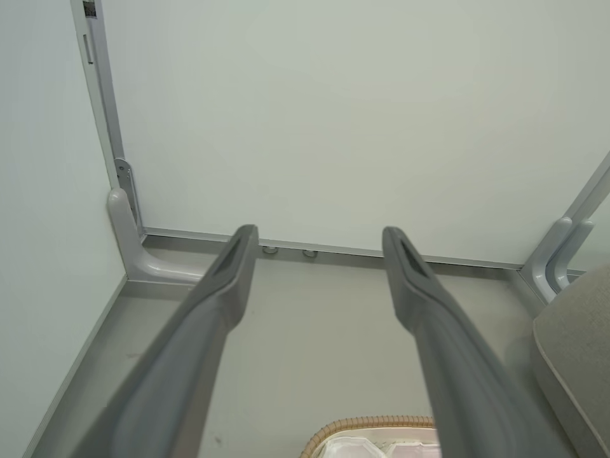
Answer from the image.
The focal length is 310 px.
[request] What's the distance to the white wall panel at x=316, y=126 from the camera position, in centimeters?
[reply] 55.7 cm
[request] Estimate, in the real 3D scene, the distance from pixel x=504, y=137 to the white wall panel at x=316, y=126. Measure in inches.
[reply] 14.6 in
